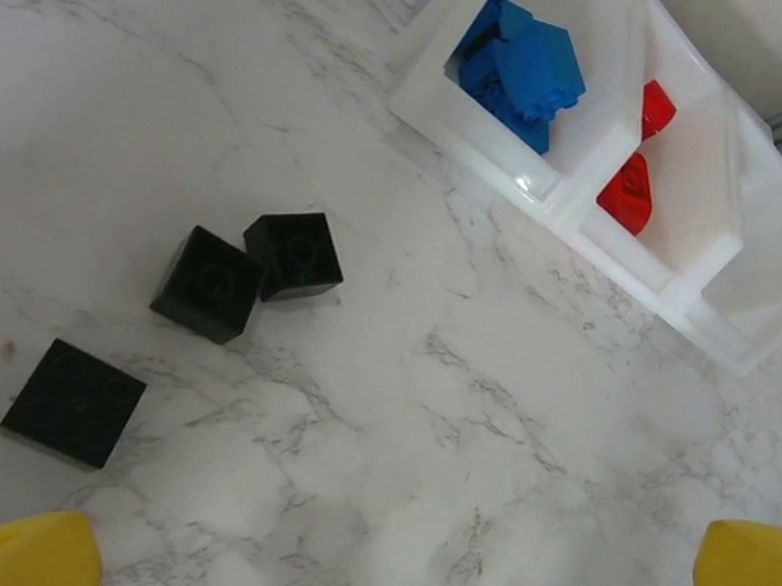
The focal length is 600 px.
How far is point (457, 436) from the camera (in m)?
0.310
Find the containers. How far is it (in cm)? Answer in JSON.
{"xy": [438, 107], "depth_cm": 29.8}
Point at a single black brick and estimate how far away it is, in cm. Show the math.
Pixel: (73, 401)
Edges: (27, 382), (121, 431)
Size in pixels = √((121 − 27)² + (431 − 382)²) = 106 px
Physical size ≈ 3.1 cm
Depth = focal length × physical size / size in pixels = 600 × 3.1 / 106 = 17.5 cm
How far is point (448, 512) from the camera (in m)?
0.295
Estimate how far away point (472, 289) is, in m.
0.342
